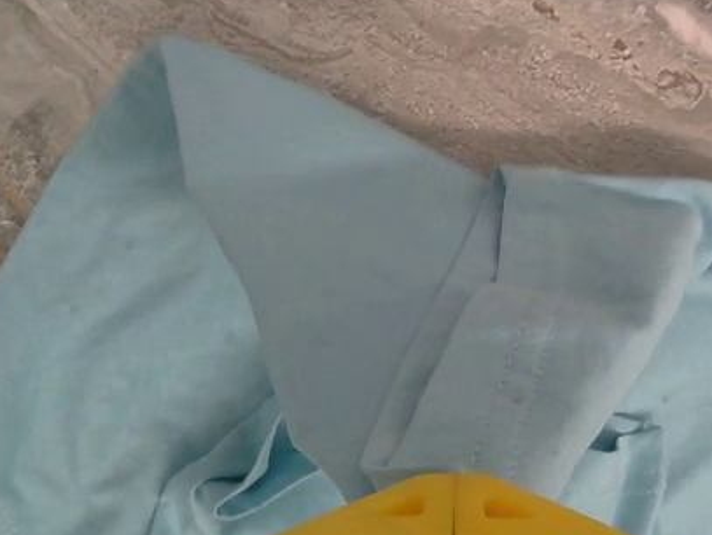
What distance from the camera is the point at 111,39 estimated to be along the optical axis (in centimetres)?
23.4

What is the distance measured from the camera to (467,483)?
3.36 inches

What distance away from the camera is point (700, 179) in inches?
10.13

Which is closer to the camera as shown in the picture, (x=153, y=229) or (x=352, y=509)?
(x=352, y=509)

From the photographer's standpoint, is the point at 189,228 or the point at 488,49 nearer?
the point at 189,228

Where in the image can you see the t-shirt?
[401,273]

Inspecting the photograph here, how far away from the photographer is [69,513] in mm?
215

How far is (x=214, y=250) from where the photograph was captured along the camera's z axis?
22.4 centimetres

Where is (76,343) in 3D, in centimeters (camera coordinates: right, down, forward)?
(-8.4, 2.3, 21.9)

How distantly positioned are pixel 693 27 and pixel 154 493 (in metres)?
0.262

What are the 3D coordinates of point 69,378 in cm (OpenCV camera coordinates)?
(-8.5, 3.3, 21.8)

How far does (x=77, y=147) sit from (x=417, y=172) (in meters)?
0.104

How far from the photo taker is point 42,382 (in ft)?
0.712

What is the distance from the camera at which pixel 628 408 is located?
9.54 inches

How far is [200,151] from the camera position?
0.195m

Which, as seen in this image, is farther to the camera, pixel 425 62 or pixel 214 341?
pixel 425 62
